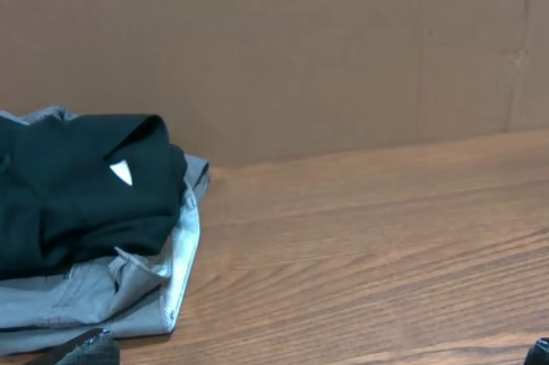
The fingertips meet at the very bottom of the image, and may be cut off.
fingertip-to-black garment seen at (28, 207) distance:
32.7 cm
